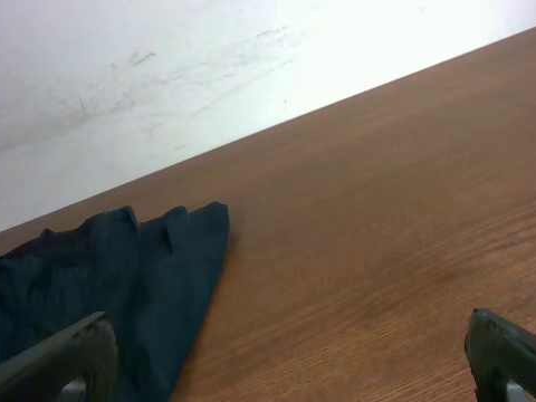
finger-to-dark garment near [120, 267] gap (millimeters)	279
